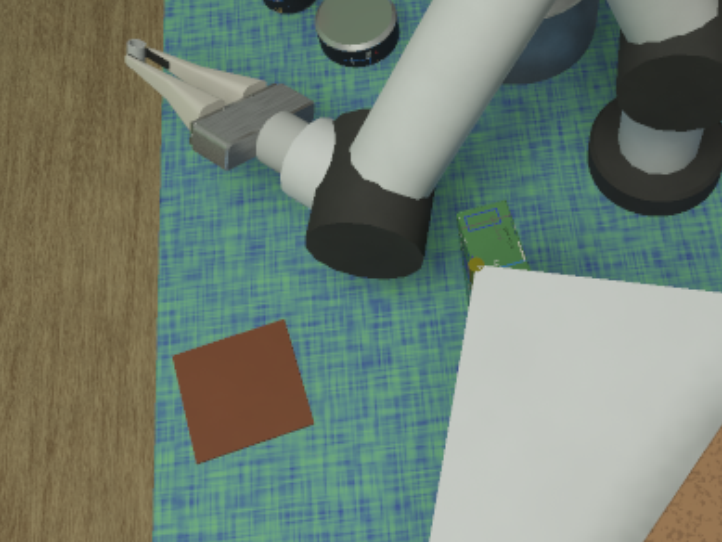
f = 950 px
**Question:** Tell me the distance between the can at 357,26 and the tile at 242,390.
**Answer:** Straight line: 15.3 in.

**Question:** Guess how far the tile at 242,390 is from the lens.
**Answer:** Around 33.8 in.

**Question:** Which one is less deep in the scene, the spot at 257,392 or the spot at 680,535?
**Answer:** That would be the spot at 680,535.

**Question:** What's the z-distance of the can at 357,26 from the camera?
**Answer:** Its depth is about 38.7 in.

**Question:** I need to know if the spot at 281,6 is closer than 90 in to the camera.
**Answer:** Yes

